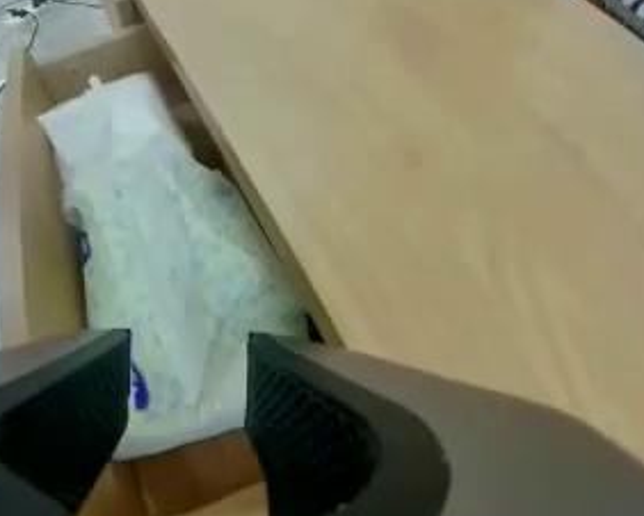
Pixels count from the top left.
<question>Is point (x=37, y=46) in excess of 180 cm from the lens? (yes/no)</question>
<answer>no</answer>
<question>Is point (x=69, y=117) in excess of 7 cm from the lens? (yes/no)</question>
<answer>yes</answer>
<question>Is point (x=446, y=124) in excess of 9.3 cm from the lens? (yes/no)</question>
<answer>yes</answer>
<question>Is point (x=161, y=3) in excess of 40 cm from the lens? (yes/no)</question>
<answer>no</answer>
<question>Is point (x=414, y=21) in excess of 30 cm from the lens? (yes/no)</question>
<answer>no</answer>
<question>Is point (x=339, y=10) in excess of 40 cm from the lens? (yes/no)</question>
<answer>no</answer>
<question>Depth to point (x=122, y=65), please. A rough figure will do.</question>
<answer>23 cm</answer>
